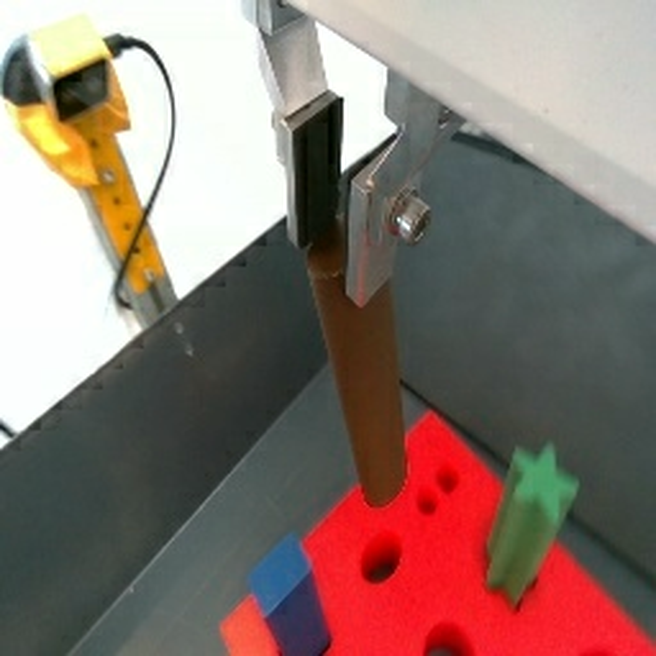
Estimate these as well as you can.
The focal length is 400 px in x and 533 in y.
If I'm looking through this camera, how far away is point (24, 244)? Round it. 33 centimetres
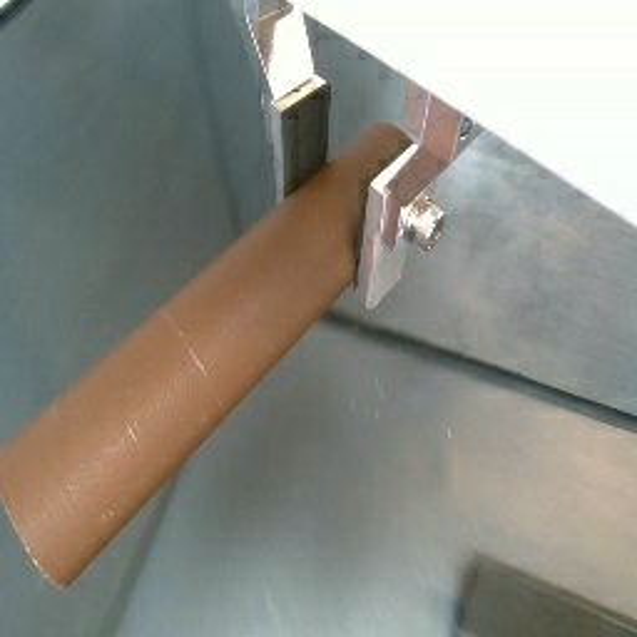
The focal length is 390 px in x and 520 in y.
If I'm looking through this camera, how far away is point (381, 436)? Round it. 30 centimetres
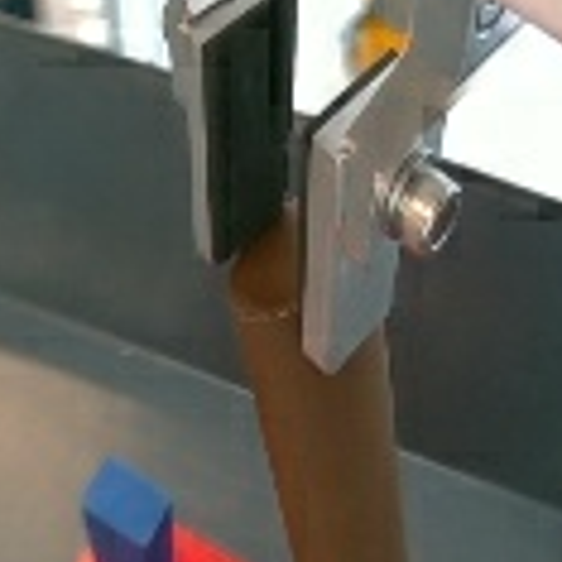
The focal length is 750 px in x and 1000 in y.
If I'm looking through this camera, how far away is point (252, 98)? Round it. 14 centimetres
